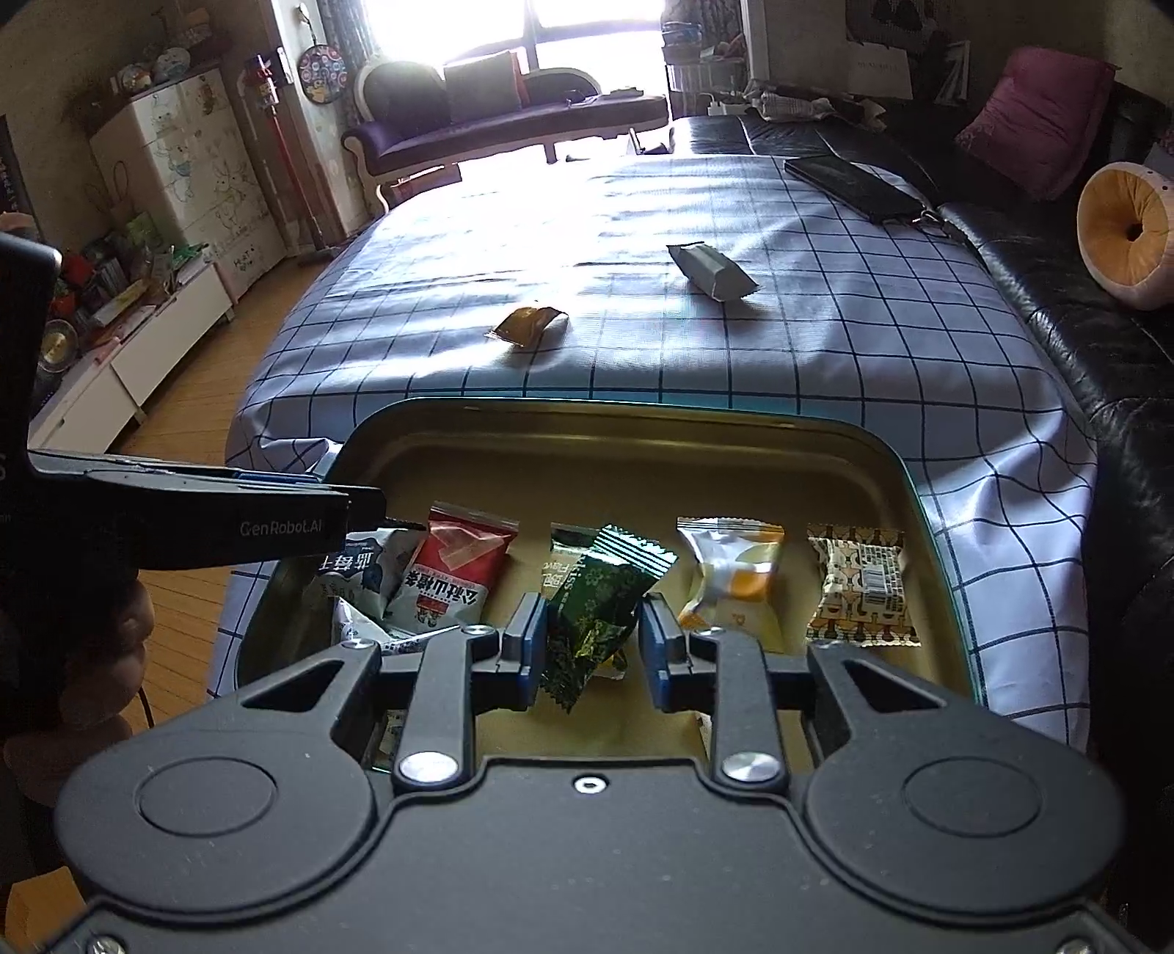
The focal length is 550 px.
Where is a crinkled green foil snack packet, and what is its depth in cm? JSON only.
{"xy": [593, 607], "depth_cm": 13.1}
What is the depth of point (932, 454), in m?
0.253
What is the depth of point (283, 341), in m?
0.399
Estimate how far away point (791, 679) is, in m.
0.082
